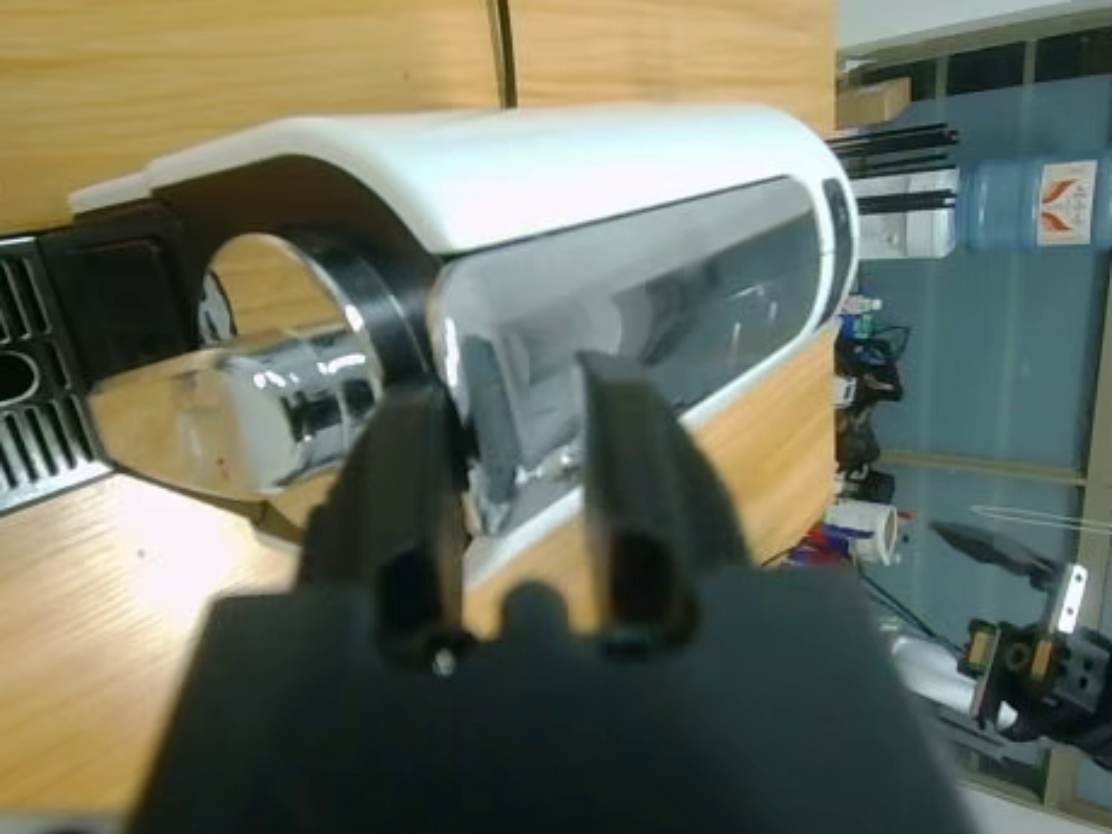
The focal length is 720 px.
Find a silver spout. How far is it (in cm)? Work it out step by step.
Pixel: (240, 419)
Edge pixels: (220, 347), (269, 497)
Size in pixels = √((269 − 220)² + (497 − 347)²) = 158 px
Physical size ≈ 2.8 cm
Depth = focal length × physical size / size in pixels = 720 × 2.8 / 158 = 12.8 cm
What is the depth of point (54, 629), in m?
0.27
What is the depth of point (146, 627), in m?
0.30
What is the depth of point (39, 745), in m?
0.27
